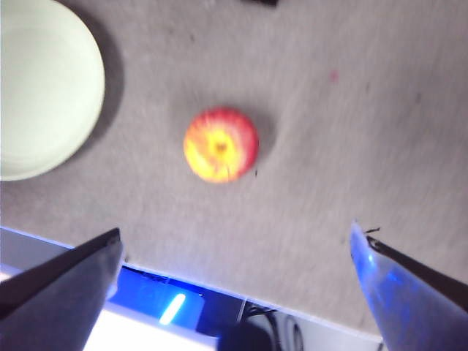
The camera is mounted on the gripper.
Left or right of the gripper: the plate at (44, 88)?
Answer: left
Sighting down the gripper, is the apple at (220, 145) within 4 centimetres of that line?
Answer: yes
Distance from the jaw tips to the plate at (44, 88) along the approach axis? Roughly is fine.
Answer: 26 centimetres
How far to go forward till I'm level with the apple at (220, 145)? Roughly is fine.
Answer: 16 centimetres
